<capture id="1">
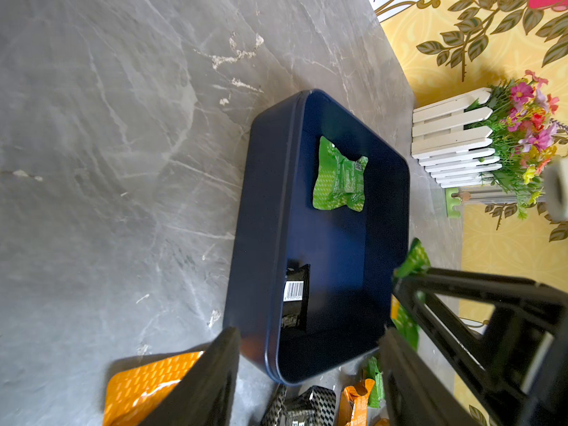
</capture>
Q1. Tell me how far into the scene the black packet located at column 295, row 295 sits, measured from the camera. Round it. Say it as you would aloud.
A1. Twenty centimetres

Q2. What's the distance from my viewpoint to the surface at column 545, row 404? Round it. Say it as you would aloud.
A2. Ten centimetres

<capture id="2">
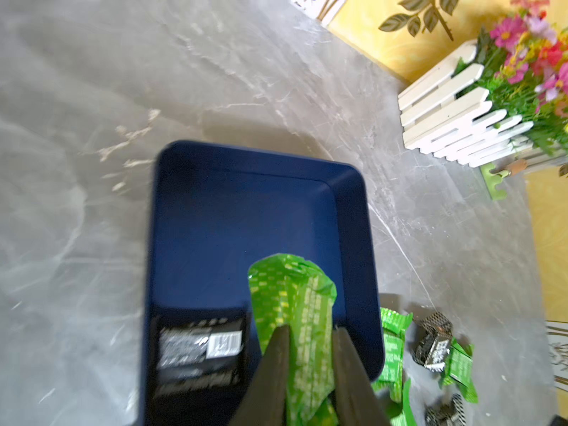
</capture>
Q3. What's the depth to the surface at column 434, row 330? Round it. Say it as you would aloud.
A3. Twenty-eight centimetres

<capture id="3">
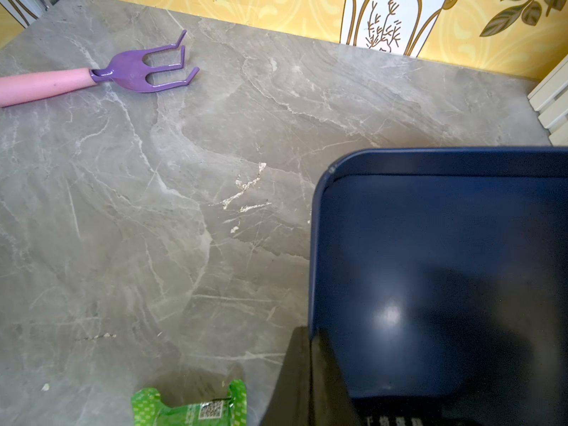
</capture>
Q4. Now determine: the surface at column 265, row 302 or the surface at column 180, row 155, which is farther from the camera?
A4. The surface at column 180, row 155

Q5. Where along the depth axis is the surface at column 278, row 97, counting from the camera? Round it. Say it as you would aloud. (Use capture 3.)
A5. Twenty-nine centimetres

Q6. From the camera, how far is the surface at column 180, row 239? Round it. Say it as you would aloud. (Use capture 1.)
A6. Sixteen centimetres

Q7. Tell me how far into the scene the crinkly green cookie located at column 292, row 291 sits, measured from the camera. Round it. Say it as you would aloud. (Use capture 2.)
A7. Ten centimetres

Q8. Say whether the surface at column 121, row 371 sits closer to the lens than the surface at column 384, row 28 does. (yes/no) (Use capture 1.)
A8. Yes

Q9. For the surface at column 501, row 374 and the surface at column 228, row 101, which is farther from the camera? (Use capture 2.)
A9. The surface at column 501, row 374

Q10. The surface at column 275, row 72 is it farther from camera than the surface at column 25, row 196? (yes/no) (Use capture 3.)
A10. Yes

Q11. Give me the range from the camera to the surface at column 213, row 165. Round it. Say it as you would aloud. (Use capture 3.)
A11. Twenty-five centimetres

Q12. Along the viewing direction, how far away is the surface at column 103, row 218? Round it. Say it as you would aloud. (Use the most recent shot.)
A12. Twenty-three centimetres

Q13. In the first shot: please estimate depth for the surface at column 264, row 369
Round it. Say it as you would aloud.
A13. Fifteen centimetres

